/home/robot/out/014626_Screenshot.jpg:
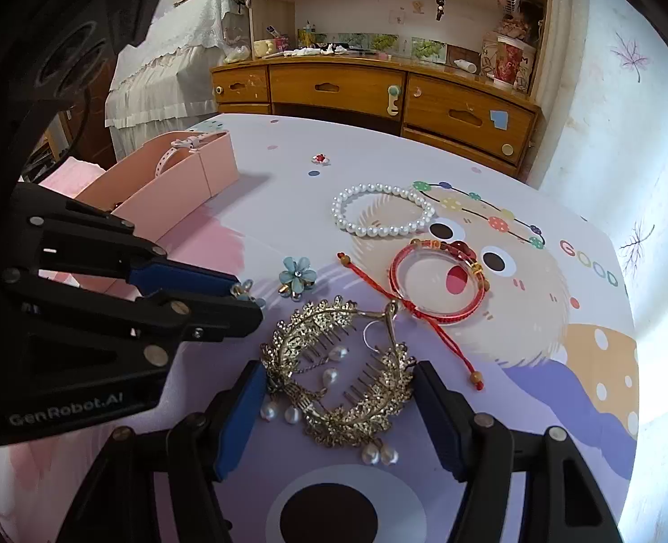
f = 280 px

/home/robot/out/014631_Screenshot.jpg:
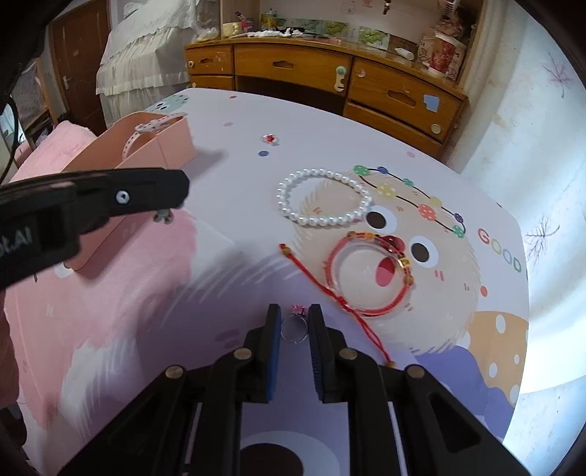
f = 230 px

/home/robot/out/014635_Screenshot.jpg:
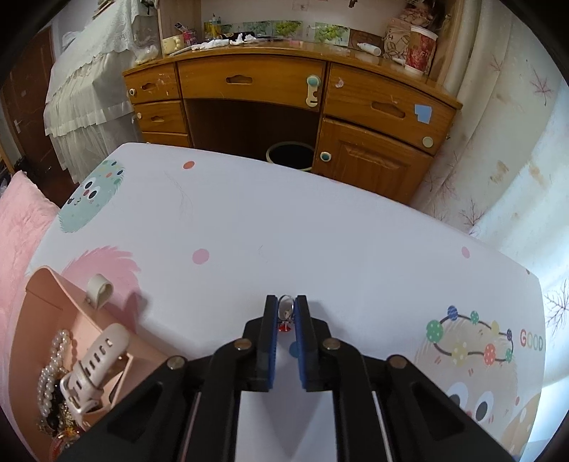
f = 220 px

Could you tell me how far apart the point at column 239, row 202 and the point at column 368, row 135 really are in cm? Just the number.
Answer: 48.9
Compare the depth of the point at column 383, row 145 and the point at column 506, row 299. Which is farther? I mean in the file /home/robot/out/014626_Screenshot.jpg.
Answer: point at column 383, row 145
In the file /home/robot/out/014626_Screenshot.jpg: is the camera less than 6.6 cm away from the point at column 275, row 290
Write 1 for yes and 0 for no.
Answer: 0
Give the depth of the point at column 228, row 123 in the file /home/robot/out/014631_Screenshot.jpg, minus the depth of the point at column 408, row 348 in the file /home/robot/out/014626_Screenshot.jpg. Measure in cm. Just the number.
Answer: 11.7
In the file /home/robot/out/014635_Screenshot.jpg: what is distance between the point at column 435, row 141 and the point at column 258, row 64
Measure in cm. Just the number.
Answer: 50.8
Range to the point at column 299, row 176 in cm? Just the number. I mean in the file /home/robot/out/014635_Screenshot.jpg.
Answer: 19.4
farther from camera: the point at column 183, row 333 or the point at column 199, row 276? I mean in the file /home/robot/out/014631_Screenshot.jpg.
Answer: point at column 199, row 276
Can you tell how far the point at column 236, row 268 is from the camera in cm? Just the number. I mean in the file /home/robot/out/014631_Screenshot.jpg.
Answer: 14.5
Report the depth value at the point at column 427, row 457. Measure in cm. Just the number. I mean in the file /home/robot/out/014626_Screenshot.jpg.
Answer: 9.4
